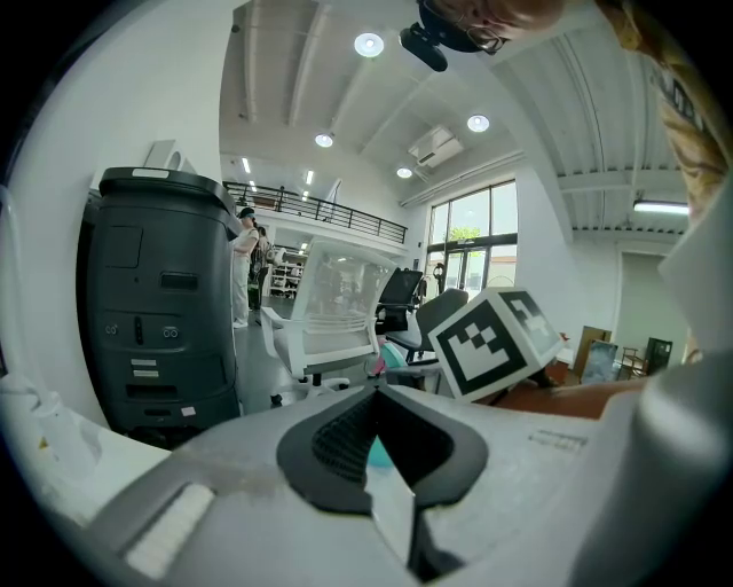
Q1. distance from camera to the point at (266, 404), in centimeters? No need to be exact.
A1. About 80 cm

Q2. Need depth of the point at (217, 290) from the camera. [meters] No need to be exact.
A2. About 0.48 m

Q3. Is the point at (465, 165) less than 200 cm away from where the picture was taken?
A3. No

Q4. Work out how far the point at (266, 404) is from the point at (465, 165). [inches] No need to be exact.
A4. About 226 in

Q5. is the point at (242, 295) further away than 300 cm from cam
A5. No

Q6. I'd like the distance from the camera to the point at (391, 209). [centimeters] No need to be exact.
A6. About 581 cm

